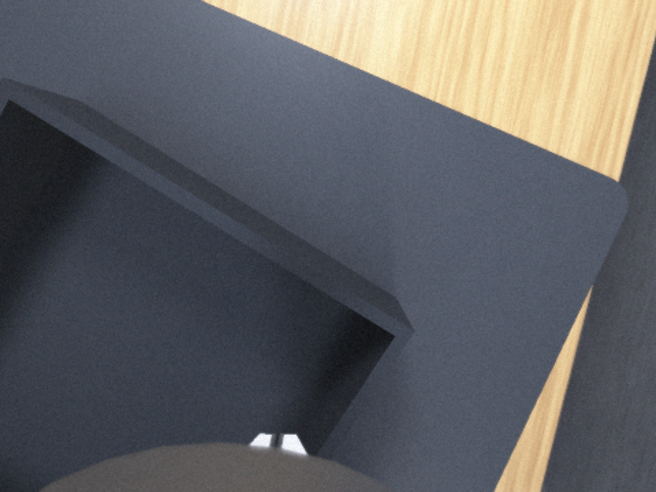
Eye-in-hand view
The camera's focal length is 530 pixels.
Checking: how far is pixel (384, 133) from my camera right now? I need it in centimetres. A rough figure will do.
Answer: About 32 centimetres
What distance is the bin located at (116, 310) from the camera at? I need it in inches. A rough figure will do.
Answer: About 13 inches
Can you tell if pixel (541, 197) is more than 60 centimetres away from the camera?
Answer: No
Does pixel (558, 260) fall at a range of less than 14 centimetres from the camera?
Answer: No
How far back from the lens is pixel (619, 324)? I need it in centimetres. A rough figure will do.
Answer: About 69 centimetres
